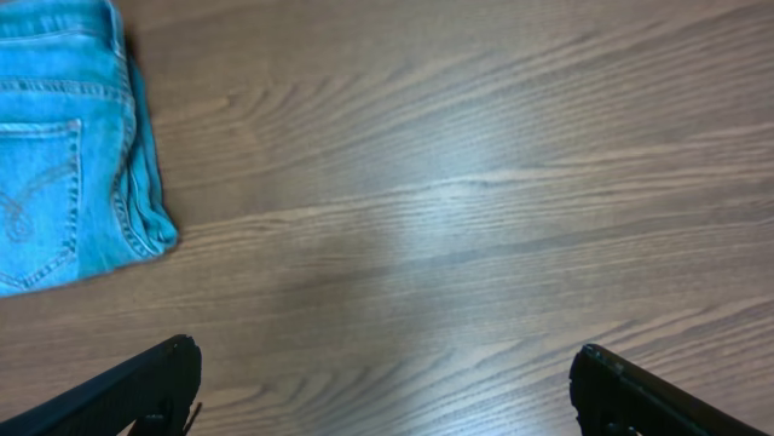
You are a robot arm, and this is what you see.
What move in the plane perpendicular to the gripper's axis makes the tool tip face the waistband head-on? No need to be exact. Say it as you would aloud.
Thirty-one centimetres to the left / seven centimetres up

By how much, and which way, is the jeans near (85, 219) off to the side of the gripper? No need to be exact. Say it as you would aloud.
Twenty-five centimetres to the left

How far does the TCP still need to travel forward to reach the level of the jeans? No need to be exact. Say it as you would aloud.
Twenty-two centimetres

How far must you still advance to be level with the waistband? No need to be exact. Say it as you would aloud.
Thirty centimetres

